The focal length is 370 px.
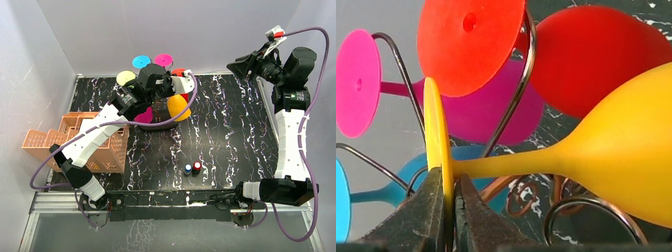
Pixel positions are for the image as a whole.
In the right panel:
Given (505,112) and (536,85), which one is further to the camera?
(536,85)

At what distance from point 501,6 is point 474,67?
3.0cm

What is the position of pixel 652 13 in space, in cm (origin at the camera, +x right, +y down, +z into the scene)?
(17.5, -13.3, 46.7)

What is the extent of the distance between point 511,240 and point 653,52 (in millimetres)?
218

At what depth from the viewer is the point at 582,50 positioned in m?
0.231

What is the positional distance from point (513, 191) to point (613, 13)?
358 millimetres

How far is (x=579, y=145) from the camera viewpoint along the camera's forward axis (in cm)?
15.5

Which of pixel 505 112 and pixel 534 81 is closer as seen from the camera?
pixel 505 112

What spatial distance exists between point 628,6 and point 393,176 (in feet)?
1.244

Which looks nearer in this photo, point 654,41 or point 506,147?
point 654,41

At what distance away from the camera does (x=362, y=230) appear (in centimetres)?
70.0

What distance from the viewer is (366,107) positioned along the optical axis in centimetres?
24.0

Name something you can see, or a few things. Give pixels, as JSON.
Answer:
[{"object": "yellow wine glass", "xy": [671, 149]}, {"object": "wine glass rack", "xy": [576, 207]}]

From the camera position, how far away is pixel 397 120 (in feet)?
2.115

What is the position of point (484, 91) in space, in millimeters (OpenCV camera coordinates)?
(-17, -28, 300)

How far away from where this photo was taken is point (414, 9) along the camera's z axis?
1.889 ft

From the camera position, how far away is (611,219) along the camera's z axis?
0.467 m

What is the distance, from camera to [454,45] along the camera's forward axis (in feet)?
0.621
